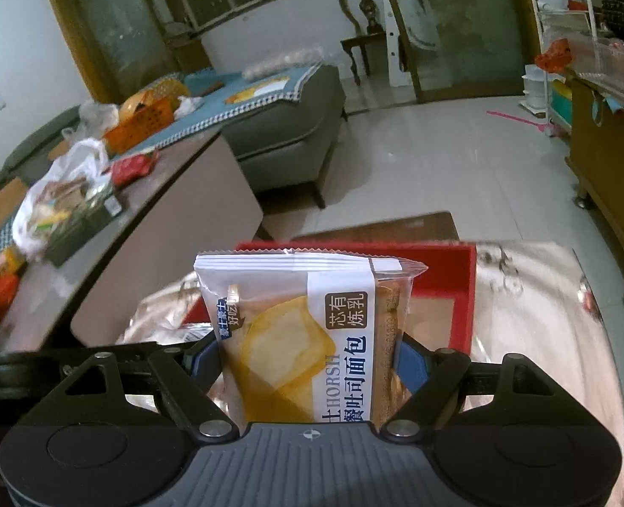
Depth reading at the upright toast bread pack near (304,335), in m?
I'd estimate 0.114 meters.
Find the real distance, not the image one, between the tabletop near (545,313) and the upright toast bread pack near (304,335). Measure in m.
Looks like 0.274 meters.
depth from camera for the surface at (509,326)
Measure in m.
Depth: 0.259 meters.
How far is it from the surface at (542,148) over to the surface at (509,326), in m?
The distance is about 1.009 meters.
